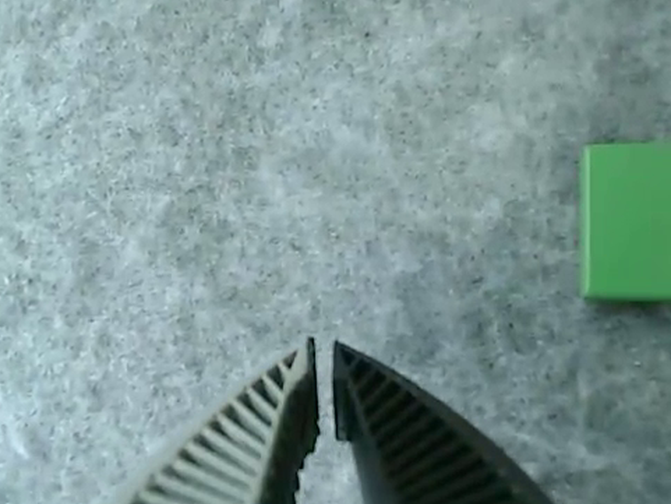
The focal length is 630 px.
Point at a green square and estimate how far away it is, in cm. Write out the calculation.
Pixel: (666, 221)
Endpoints: (669, 143), (669, 300)
Span in the image = 300 - 143 = 157 px
Real span ≈ 3.3 cm
Distance = focal length × real span / span in the image = 630 × 3.3 / 157 = 13.2 cm
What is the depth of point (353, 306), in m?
0.15
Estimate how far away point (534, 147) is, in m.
0.14
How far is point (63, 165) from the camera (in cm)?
17.0
